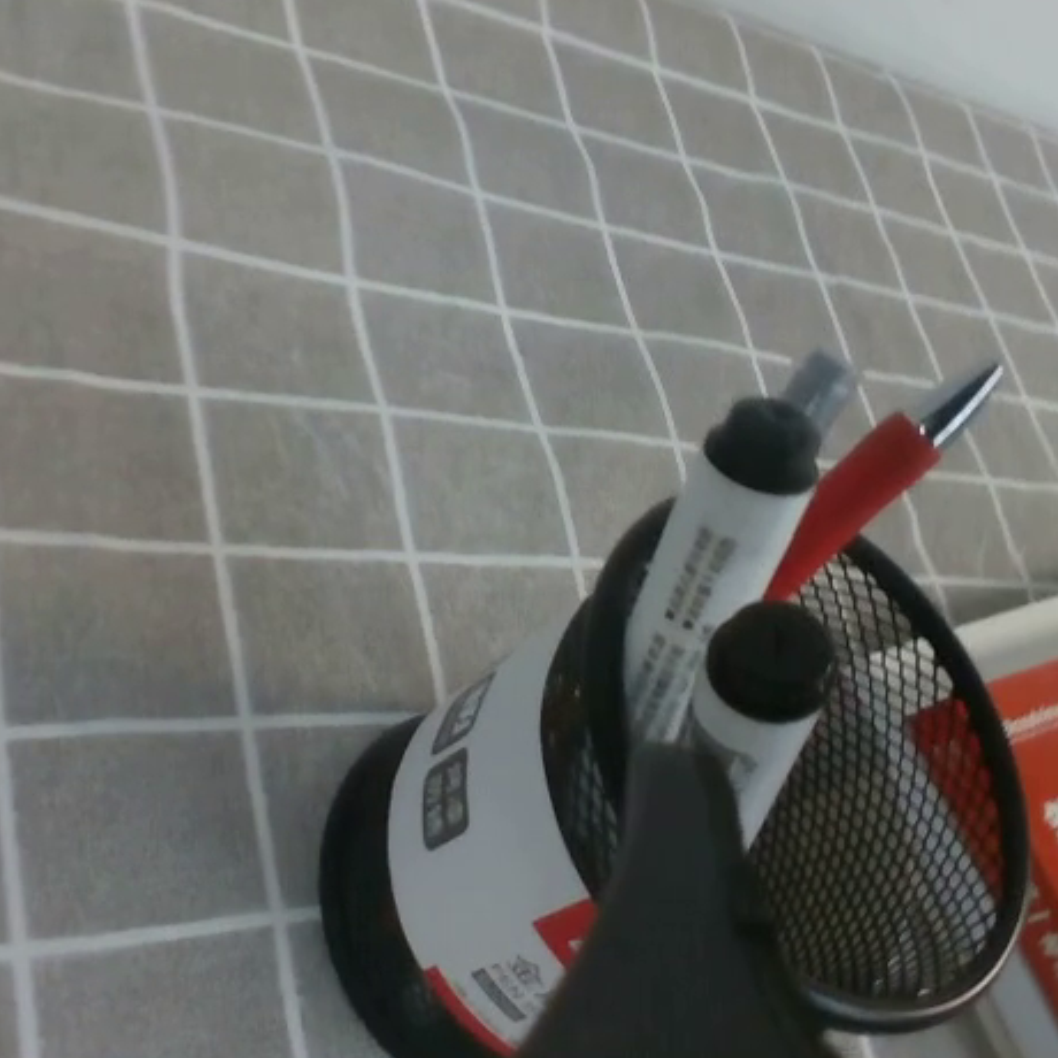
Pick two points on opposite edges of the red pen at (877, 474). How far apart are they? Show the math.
Physical span: about 1.1 cm
Opposite edges: (853, 449), (897, 496)
Span in the image = sqrt((897 - 853)^2 + (496 - 449)^2) = 64 px
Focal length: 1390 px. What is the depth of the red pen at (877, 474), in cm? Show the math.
Distance = focal length * physical span / span in the image = 1390 * 1.1 / 64 = 23.9 cm
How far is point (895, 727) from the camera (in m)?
0.253
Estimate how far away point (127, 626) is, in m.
0.279
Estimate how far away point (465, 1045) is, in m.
0.247
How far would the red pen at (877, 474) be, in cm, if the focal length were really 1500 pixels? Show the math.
Distance = focal length * physical span / span in the image = 1500 * 1.1 / 64 = 25.8 cm
